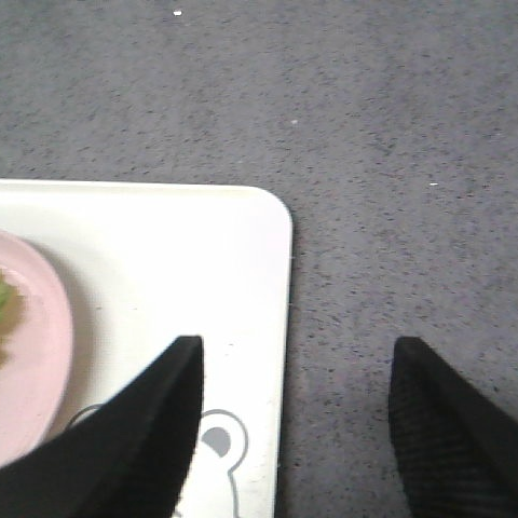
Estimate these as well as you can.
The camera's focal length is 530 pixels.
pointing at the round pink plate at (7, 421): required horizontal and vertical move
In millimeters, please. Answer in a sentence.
You'd go 163 millimeters left and 132 millimeters down.
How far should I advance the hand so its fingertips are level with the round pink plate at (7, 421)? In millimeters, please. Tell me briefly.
About 144 millimeters.
